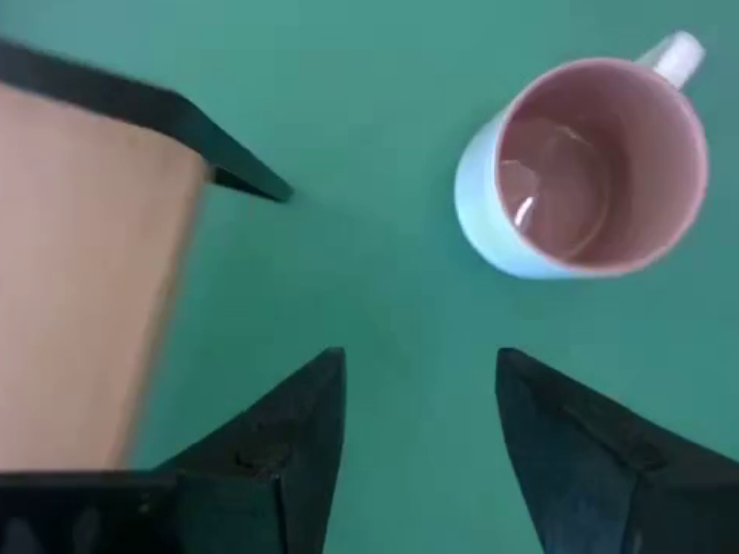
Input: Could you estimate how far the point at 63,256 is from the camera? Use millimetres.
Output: 154 mm
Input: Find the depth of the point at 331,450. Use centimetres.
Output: 8.7 cm
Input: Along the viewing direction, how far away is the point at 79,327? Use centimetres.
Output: 15.5 cm
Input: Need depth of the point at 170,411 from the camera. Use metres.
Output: 0.299 m
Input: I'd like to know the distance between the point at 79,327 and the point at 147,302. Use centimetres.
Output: 2.3 cm
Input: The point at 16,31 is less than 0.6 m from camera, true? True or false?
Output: True
